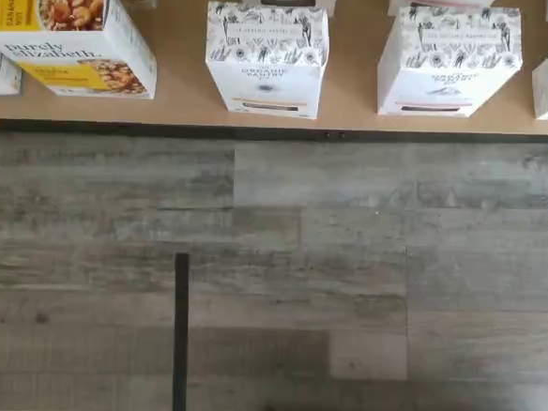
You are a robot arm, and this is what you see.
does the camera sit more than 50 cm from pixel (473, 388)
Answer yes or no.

Yes

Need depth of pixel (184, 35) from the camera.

Maybe 77.7 cm.

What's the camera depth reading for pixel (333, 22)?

77.2 cm.

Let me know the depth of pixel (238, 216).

About 81.4 cm from the camera.

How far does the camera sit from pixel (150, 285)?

Roughly 80.6 cm.

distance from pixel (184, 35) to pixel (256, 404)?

Somewhere around 51.3 cm.

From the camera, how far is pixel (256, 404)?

Close to 77.6 cm.

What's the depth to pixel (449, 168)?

About 80.8 cm.

